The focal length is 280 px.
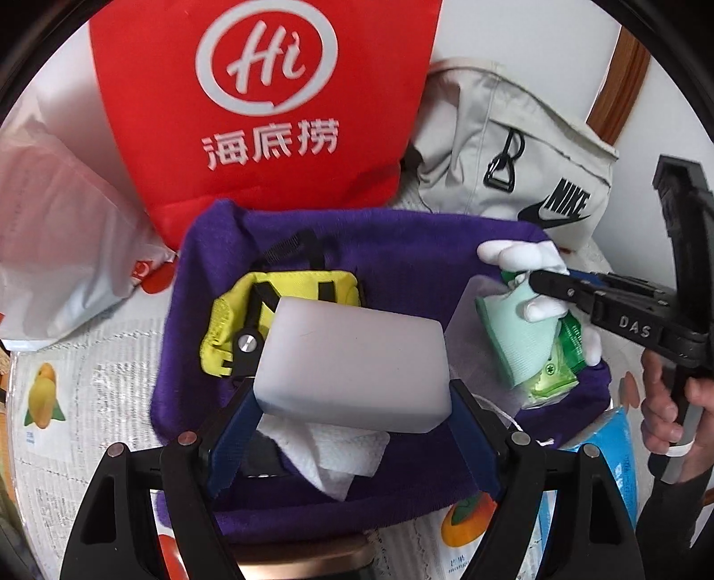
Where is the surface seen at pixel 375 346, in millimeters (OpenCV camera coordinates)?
(10, 15, 116)

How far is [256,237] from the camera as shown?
194 millimetres

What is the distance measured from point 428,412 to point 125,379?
211 mm

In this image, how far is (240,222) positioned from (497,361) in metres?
0.22

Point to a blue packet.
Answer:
[615, 451]

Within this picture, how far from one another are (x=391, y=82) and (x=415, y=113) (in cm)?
3.6

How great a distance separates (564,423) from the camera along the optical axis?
15.6cm

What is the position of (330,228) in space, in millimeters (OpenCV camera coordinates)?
(-17, -63, 204)

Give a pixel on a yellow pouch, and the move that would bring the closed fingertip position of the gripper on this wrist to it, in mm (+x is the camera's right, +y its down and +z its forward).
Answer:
(231,315), offset (-74, -31, 28)

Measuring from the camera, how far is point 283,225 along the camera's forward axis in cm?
19.6

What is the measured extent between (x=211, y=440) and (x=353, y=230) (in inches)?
7.11

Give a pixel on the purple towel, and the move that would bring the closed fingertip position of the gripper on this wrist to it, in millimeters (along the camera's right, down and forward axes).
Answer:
(401, 241), offset (43, -94, 98)

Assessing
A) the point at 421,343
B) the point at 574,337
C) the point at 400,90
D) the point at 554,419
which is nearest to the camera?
the point at 421,343

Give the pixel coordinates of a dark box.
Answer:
[303, 562]

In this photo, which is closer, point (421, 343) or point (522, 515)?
point (522, 515)

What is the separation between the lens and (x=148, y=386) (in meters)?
0.15

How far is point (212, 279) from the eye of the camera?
181mm

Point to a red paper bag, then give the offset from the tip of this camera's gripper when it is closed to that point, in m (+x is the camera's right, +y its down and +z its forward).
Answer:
(263,103), offset (-0.056, -0.166, 0.000)

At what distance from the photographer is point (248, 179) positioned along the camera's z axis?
0.589 ft

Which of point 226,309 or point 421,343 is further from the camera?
point 226,309

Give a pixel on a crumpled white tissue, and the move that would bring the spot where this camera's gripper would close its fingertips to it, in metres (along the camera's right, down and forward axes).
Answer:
(338, 454), offset (-0.008, 0.048, 0.011)

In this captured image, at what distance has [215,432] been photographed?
73 millimetres

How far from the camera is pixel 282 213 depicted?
0.20 metres
